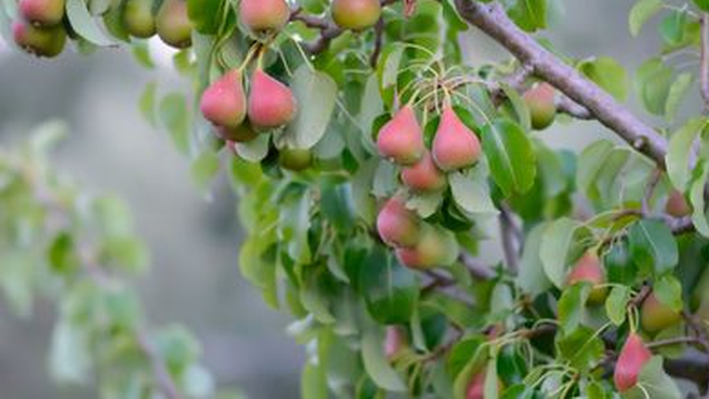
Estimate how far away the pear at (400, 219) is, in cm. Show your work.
Edges: (397, 197), (397, 247)
Physical size: about 3.5 cm
Size in the image = 247 - 197 = 50 px
Focal length: about 4570 px
Depth = focal length * physical size / size in the image = 4570 * 3.5 / 50 = 319.9 cm
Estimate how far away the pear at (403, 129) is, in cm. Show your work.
Edges: (409, 102), (409, 164)
Physical size: about 4.3 cm
Size in the image = 164 - 102 = 62 px
Depth = focal length * physical size / size in the image = 4570 * 4.3 / 62 = 317.0 cm
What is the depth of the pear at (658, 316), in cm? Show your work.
Edges: (643, 299), (678, 322)
Physical size: about 3.0 cm
Size in the image = sqrt((678 - 643)^2 + (322 - 299)^2) = 42 px
Depth = focal length * physical size / size in the image = 4570 * 3.0 / 42 = 326.4 cm
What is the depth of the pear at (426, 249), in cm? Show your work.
Edges: (395, 250), (458, 250)
Physical size: about 4.5 cm
Size in the image = 458 - 395 = 63 px
Depth = focal length * physical size / size in the image = 4570 * 4.5 / 63 = 326.4 cm
